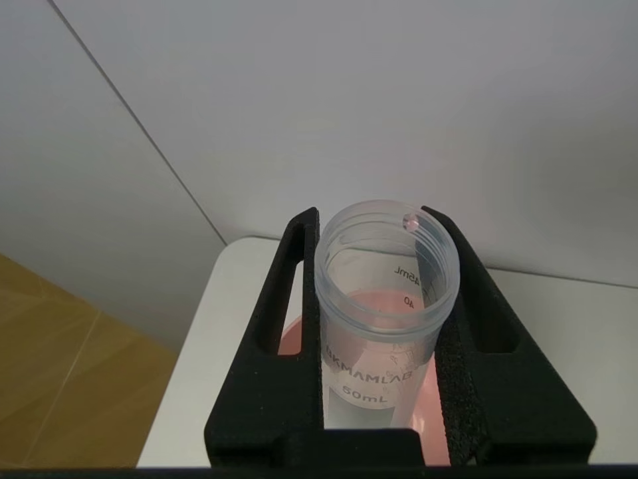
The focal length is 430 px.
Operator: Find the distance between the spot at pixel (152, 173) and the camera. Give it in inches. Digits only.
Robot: 13.6
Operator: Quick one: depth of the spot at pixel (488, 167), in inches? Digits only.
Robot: 9.9
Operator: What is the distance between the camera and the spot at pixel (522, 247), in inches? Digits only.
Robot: 12.5
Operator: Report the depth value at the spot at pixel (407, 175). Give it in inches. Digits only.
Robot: 10.9
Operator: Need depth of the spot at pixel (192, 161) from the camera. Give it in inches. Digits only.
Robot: 12.5
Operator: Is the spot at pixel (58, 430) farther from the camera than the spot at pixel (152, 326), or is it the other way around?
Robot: spot at pixel (58, 430)
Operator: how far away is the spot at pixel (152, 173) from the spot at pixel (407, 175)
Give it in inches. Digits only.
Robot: 7.9
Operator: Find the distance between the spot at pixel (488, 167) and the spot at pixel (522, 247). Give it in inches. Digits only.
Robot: 3.9
